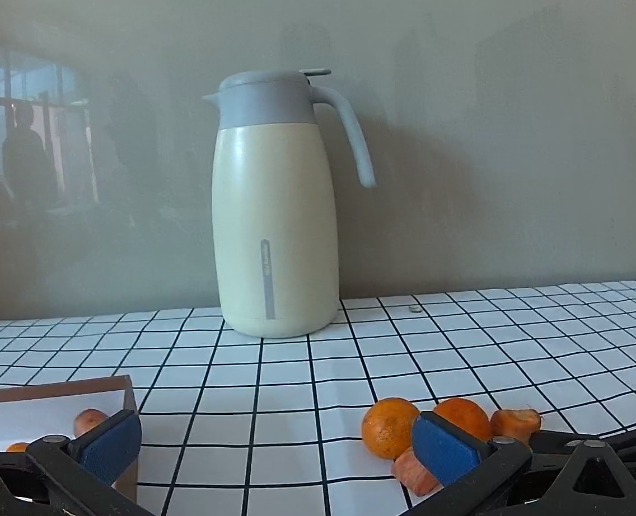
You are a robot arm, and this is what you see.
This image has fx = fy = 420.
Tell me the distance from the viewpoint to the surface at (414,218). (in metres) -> 0.545 m
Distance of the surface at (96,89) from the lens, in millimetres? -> 476 mm
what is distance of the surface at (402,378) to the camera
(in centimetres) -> 34.5 cm
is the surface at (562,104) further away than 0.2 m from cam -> Yes
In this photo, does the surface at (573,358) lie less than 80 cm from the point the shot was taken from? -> Yes
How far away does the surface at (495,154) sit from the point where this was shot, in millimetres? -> 535 mm
